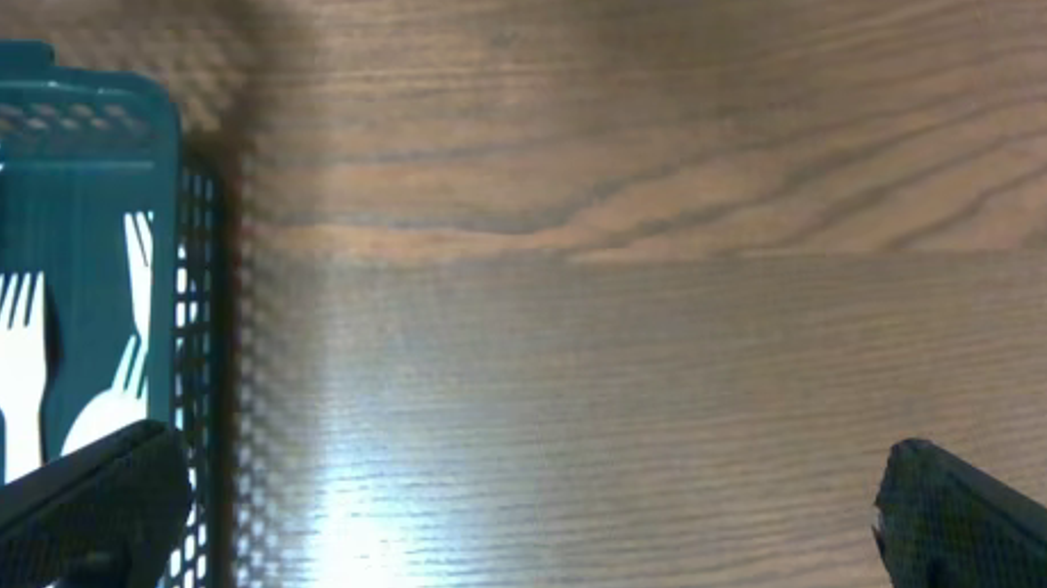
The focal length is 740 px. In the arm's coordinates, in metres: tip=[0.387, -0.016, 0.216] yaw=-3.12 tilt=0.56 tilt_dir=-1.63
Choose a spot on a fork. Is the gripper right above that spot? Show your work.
Fork: at (10, 347)
Spot straight below the gripper: (502, 369)
Gap right in the picture ≈ -0.201 m
Gap up in the picture ≈ 0.009 m
Picture right, in the arm's axes = (cos(yaw), sin(yaw)) = (cos(-3.12), sin(-3.12)) = (-1.000, -0.022)
Picture up, in the arm's axes = (-sin(yaw), cos(yaw)) = (0.022, -1.000)
Move = gap right × picture right + gap up × picture up = -0.201 × (-1.000, -0.022) + 0.009 × (0.022, -1.000) = (0.201, -0.005) m
Target = tip + move = (0.387, -0.016) + (0.201, -0.005) = (0.588, -0.021) m
Distance to move = √(0.201² + (-0.005)²) = 0.201 m
Lined up (within 0.02 m)? 0.201 ≥ 0.02, so no
